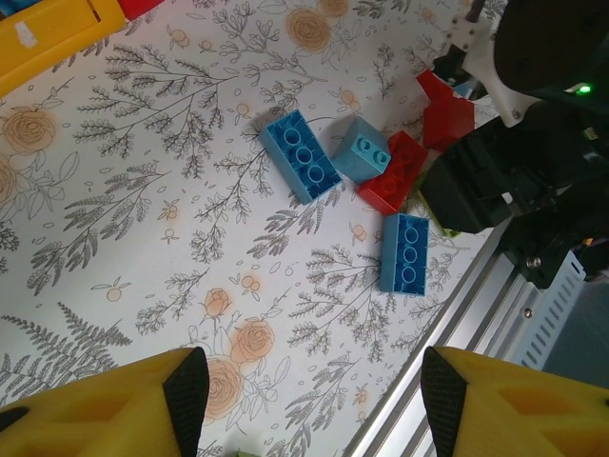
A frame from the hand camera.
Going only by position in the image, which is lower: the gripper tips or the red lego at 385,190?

the gripper tips

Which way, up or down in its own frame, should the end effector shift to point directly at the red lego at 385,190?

down

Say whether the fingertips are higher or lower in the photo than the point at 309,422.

higher

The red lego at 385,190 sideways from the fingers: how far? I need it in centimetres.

right: 6.0

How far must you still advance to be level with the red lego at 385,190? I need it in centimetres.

21.1

